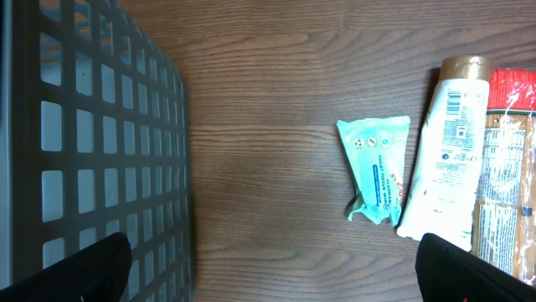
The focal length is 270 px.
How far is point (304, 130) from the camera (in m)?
0.356
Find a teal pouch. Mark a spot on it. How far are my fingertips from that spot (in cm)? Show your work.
Where the fingertips would meet: at (266, 248), depth ~ 9.5 cm
Teal pouch: at (373, 137), depth ~ 31.5 cm
Forward = object depth - fingertip depth = 31.5 - 9.5 = 22.0 cm
Right of the fingertips ~ 12.2 cm
Down from the fingertips ~ -5.1 cm
Straight-line distance = sqrt(forward**2 + right**2 + down**2) = sqrt(22.0**2 + 12.2**2 + (-5.1)**2) = 25.7 cm
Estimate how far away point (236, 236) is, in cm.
36.6
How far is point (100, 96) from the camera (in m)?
0.181
